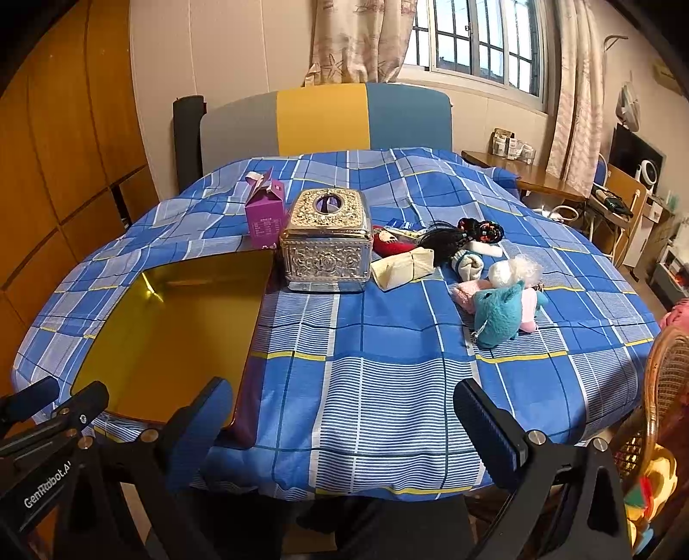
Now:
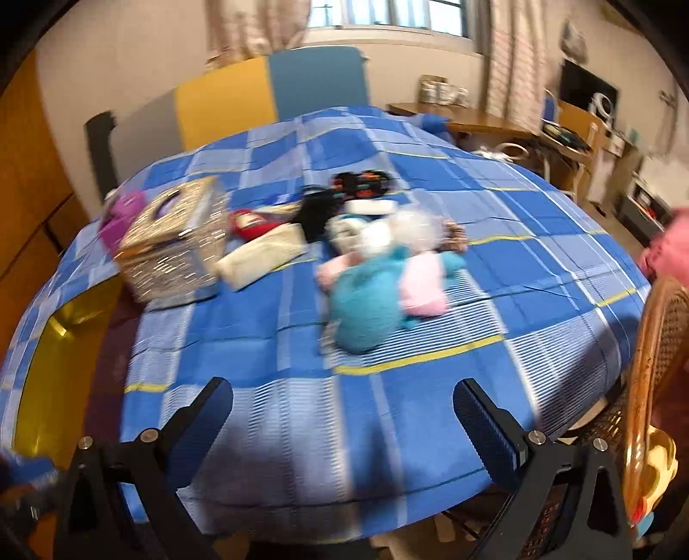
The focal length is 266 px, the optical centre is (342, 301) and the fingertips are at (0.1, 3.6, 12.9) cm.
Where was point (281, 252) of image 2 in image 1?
[420, 268]
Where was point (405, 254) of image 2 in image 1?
[522, 287]
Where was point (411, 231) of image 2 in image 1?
[526, 272]
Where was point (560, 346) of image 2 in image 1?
[599, 365]
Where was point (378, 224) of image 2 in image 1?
[504, 263]
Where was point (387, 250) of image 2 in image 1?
[510, 282]
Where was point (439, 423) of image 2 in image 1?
[535, 399]
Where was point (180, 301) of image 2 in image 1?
[326, 289]
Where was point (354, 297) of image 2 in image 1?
[502, 308]
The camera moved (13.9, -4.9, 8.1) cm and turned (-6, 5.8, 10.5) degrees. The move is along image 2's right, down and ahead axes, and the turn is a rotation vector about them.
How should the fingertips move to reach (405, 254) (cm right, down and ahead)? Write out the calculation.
Match in image 1: (522, 287)
Lens distortion: too large to triangulate
Depth ≈ 21.8 cm
Right of the camera ≈ 5.4 cm
Down from the camera ≈ -4.0 cm
From the fingertips = (right, down, depth) - fingertips = (5.4, -4.0, 21.8) - (0.1, 3.6, 12.9) = (5.3, -7.6, 8.9) cm
Would the fingertips close on that exact spot? no
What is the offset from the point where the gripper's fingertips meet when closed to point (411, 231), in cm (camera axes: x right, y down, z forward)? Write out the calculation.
Match in image 1: (526, 272)
Lens distortion: too large to triangulate
Depth ≈ 22.5 cm
Right of the camera ≈ 6.1 cm
Down from the camera ≈ -6.2 cm
From the fingertips = (right, down, depth) - fingertips = (6.1, -6.2, 22.5) - (0.1, 3.6, 12.9) = (6.0, -9.8, 9.6) cm
Would the fingertips close on that exact spot? no
